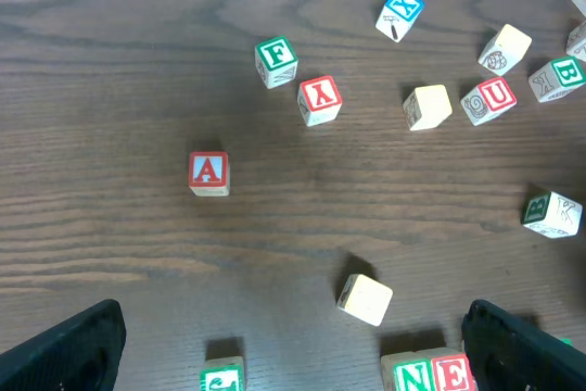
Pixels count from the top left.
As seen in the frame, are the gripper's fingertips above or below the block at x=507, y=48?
below
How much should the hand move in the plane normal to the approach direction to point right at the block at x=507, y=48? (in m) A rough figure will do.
0.21 m right, then 0.05 m up
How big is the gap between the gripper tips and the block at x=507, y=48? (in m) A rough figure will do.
0.37 m
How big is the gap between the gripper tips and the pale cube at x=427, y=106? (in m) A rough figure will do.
0.28 m
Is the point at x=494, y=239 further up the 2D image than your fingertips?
yes
